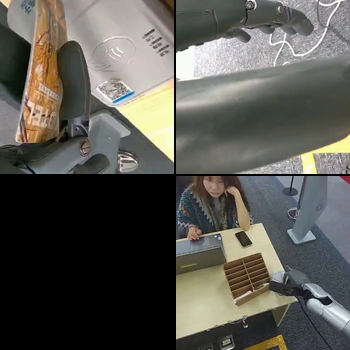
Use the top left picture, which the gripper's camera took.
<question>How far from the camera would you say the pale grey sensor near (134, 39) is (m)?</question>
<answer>0.17 m.</answer>
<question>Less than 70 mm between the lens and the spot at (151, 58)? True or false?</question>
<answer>False.</answer>
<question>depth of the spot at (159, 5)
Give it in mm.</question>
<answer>158 mm.</answer>
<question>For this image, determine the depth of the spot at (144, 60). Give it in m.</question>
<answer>0.18 m.</answer>
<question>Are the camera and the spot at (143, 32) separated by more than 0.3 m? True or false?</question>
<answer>False.</answer>
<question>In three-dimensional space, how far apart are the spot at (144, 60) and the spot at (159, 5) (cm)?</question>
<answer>4 cm.</answer>
